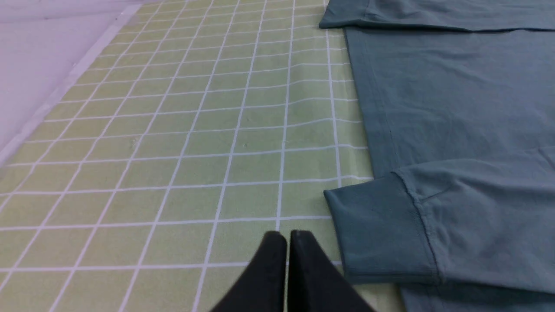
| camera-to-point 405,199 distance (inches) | 11.1 |
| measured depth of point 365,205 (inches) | 11.2 |
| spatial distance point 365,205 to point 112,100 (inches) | 12.8 |
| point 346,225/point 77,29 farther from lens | point 77,29 |
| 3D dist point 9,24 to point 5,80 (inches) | 7.2 |
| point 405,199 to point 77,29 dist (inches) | 22.6 |
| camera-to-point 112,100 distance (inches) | 18.0 |
